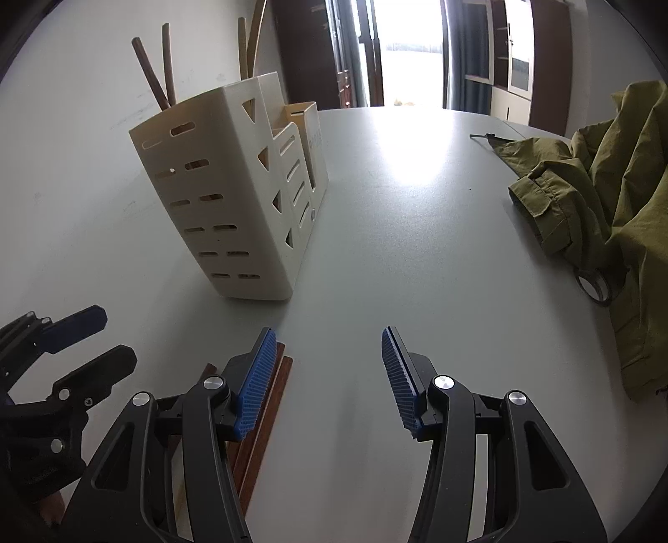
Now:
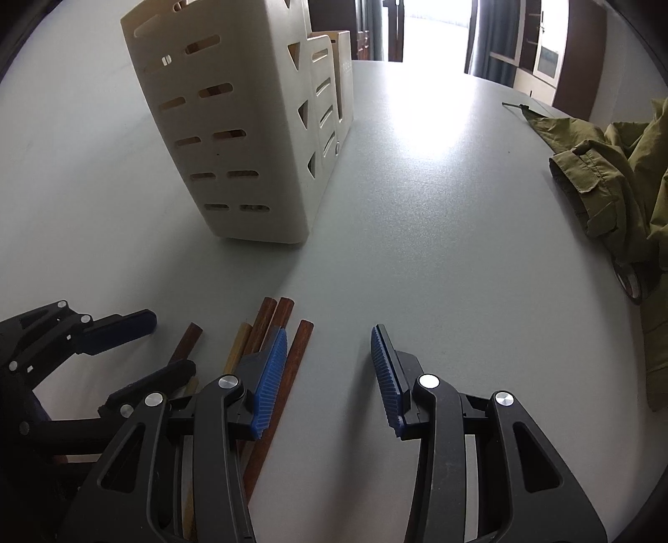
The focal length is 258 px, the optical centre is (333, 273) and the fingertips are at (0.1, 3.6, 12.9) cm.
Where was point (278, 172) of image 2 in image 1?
[263, 252]
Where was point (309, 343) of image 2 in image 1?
[290, 374]
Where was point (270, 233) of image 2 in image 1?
[263, 293]
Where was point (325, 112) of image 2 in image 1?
[297, 190]
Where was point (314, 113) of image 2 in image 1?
[287, 197]
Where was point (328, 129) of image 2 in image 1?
[302, 203]
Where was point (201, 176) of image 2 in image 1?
[207, 253]
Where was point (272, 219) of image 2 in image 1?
[263, 284]
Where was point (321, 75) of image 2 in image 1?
[290, 162]
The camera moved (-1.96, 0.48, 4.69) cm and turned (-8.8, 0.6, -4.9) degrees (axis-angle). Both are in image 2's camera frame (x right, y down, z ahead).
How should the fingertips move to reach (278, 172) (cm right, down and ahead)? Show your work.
Match in image 1: (263, 252)
Lens distortion: too large to triangulate
Depth by eye: about 11.4 cm
Right of the camera: about -2.6 cm
Down from the camera: about -4.8 cm
From the fingertips = (right, down, depth) - fingertips = (-2.6, -4.8, 11.4) - (0.1, 3.6, 12.9) = (-2.7, -8.4, -1.5) cm
Would the fingertips close on that exact spot? no
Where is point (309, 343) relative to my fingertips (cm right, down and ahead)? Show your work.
Match in image 1: (290, 374)
Lens distortion: too large to triangulate
Depth by eye: about 12.6 cm
Right of the camera = (x - centre x) * depth / focal length = (309 - 333) * 12.6 / 258 = -1.2 cm
Down from the camera = (y - centre y) * depth / focal length = (343 - 273) * 12.6 / 258 = 3.4 cm
From the fingertips = (right, down, depth) - fingertips = (-1.2, 3.4, 12.6) - (0.1, 3.6, 12.9) = (-1.3, -0.2, -0.3) cm
Would the fingertips close on that exact spot? yes
